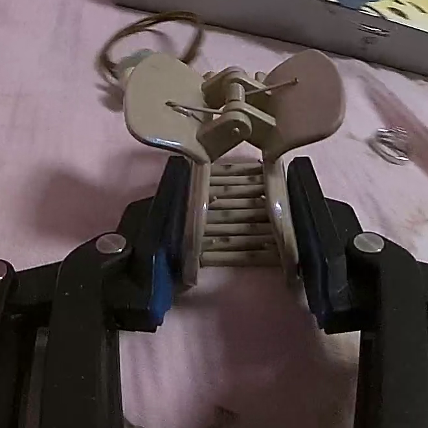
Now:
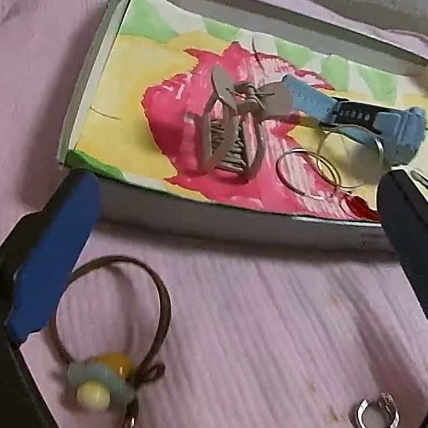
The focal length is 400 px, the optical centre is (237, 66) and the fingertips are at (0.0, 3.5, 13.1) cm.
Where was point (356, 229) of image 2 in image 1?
[356, 18]
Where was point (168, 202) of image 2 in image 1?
out of view
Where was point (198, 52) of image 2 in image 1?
out of view
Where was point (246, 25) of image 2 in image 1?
out of view
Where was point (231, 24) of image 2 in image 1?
out of view
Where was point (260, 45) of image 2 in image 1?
out of view
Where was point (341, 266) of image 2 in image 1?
[349, 60]
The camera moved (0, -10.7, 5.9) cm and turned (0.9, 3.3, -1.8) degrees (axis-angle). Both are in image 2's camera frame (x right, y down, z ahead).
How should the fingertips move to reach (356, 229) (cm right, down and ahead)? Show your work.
Match in image 1: (356, 18)
Lens distortion: too large to triangulate
Depth by eye ≈ 18.2 cm
Right of the camera ≈ 5.9 cm
Down from the camera ≈ 8.1 cm
Offset = (right, down, depth) − fingertips = (5.9, 8.1, 18.2) − (0.0, 3.5, 13.1) = (5.9, 4.6, 5.1) cm
If I closed now, would that point be between the fingertips? no
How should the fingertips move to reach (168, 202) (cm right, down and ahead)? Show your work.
Match in image 1: out of view, so can't triangulate
Depth by eye ≈ 16.2 cm
Right of the camera ≈ -3.0 cm
Down from the camera ≈ 5.8 cm
Offset = (right, down, depth) − fingertips = (-3.0, 5.8, 16.2) − (0.0, 3.5, 13.1) = (-3.0, 2.3, 3.1) cm
If I closed now, would that point be between the fingertips? no
